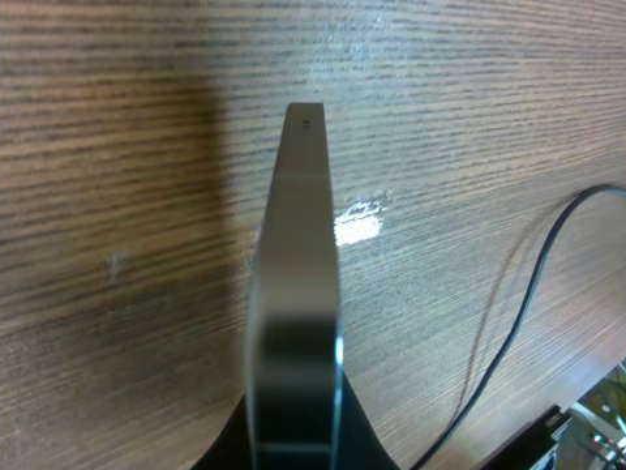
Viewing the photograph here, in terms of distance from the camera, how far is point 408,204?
0.155 metres

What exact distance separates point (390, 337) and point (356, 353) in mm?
20

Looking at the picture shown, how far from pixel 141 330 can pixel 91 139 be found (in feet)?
0.173

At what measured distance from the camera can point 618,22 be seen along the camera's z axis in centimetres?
18.6

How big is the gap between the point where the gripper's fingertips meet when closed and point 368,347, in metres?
0.096

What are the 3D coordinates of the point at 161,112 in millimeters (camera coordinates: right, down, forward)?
(-33, -26, 89)

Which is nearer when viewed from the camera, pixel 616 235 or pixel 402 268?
pixel 402 268

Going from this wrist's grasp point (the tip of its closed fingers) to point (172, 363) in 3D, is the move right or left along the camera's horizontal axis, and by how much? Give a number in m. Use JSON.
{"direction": "left", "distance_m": 0.038}

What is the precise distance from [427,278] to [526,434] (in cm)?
40.0

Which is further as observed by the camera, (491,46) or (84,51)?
(491,46)

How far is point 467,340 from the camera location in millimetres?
248

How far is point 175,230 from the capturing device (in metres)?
0.104

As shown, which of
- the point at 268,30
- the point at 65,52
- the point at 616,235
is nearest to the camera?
the point at 65,52

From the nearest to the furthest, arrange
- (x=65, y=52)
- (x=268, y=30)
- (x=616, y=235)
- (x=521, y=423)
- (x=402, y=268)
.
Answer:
1. (x=65, y=52)
2. (x=268, y=30)
3. (x=402, y=268)
4. (x=616, y=235)
5. (x=521, y=423)

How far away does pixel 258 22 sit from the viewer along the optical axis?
0.094 meters

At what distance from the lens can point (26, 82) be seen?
0.074 m

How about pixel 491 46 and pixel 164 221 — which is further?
pixel 491 46

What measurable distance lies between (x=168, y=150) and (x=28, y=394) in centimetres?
6.9

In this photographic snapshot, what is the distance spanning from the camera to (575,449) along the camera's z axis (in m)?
1.744

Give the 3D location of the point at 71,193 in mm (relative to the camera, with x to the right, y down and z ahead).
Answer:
(-50, -9, 86)

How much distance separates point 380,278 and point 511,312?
15.0cm

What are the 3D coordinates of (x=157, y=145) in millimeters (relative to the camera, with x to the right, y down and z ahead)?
(-34, -20, 92)

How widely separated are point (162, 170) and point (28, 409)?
0.226 feet

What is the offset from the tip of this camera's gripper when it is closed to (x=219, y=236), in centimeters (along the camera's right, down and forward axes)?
(-2.2, -3.4, 1.8)

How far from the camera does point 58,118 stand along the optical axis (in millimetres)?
79

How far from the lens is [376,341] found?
0.187m

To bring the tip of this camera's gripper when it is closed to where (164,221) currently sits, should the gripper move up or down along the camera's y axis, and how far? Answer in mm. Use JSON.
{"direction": "up", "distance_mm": 37}
